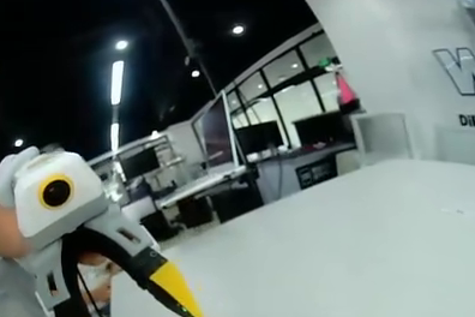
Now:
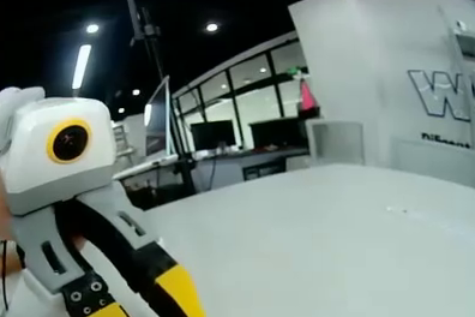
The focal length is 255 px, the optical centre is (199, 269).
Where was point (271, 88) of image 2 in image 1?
[307, 83]
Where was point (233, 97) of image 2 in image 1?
[271, 96]
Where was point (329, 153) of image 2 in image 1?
[377, 147]
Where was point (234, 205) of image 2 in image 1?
[309, 215]
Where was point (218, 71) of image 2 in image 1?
[253, 71]
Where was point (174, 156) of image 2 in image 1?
[242, 168]
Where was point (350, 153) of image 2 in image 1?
[397, 145]
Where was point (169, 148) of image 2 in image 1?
[236, 159]
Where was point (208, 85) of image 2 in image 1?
[244, 87]
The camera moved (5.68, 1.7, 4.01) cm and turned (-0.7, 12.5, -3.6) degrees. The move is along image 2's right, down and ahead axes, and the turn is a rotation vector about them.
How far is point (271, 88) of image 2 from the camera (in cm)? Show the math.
Same point in image 1: (307, 83)
Lens distortion: too large to triangulate
Depth: about 273.3 cm
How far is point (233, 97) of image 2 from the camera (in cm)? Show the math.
Same point in image 1: (271, 96)
Lens distortion: too large to triangulate
Depth: about 324.2 cm
